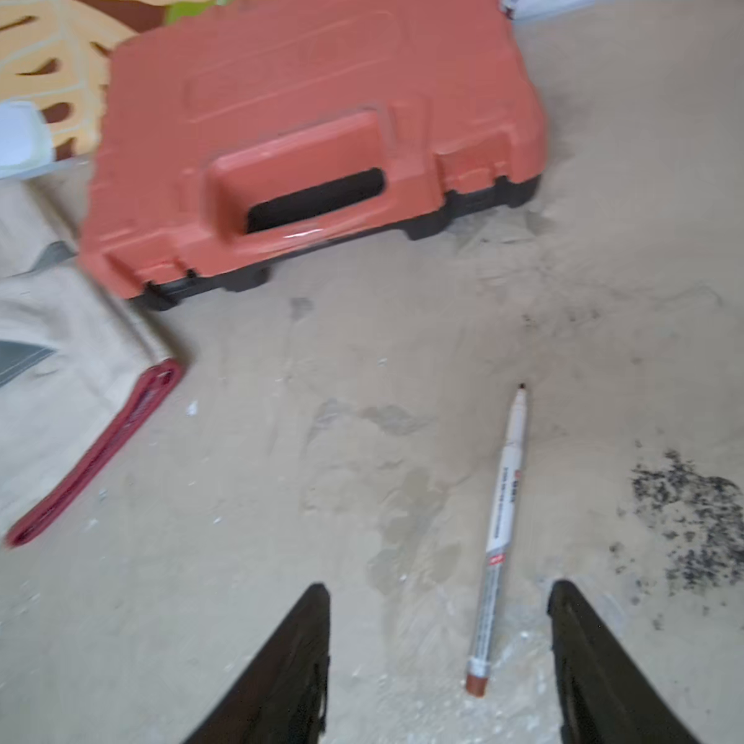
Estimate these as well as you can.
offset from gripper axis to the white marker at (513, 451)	3.8 centimetres to the right, then 3.8 centimetres down.
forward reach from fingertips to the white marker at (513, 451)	10.7 centimetres.
